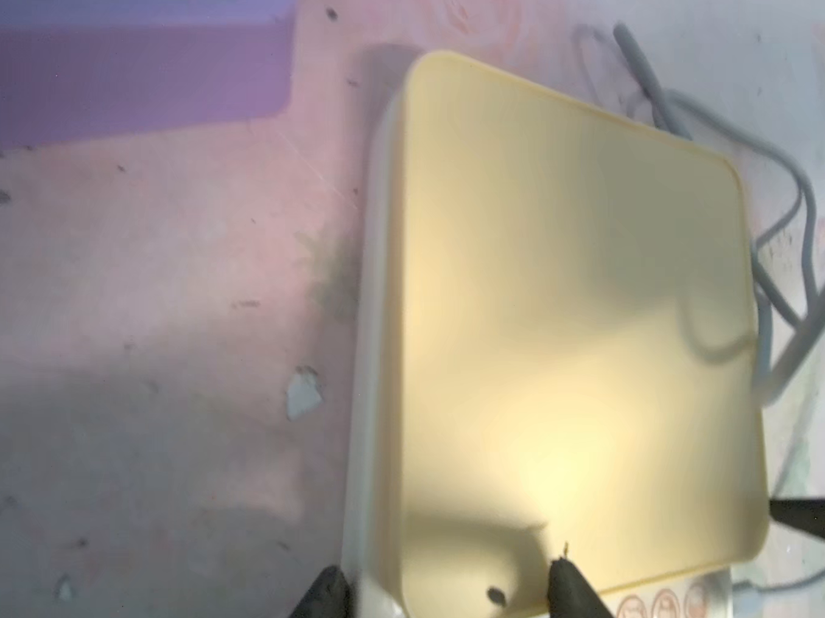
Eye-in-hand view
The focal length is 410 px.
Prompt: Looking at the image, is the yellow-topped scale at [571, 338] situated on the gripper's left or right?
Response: right

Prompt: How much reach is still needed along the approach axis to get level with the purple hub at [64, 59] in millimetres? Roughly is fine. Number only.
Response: 25

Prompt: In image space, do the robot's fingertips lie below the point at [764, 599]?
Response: no

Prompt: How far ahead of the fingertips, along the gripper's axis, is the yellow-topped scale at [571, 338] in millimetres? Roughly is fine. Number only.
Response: 35

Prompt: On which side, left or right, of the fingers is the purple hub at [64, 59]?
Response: left

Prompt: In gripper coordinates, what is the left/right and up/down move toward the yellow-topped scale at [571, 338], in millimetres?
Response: right 33, then up 38

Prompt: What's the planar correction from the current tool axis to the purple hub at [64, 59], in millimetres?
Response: left 69, then up 97

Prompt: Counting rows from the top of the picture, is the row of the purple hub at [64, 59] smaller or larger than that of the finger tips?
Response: smaller

